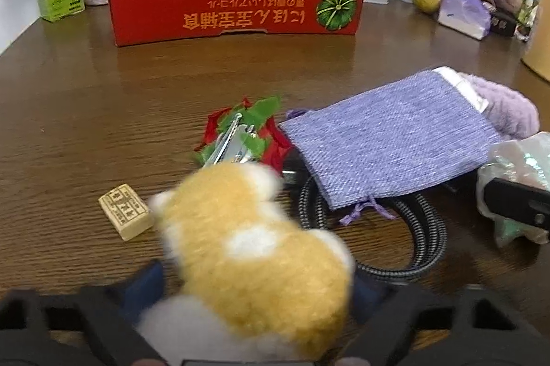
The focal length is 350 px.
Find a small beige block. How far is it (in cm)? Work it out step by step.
Pixel: (126, 211)
Edge pixels: (110, 222), (143, 200)
Apparent span = √((143 − 110)² + (222 − 200)²) = 40 px
Physical span ≈ 2.3 cm
Depth = focal length × physical span ÷ apparent span = 350 × 2.3 ÷ 40 = 20.1 cm
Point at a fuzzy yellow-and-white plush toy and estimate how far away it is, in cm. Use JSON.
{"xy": [253, 242], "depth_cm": 12.1}
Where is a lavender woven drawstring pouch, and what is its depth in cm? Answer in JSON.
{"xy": [384, 144], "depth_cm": 20.5}
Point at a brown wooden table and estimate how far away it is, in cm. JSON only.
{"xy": [42, 148], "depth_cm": 24.7}
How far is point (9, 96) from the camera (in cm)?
31.2
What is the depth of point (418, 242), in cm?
18.7
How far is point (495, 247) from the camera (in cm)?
18.8
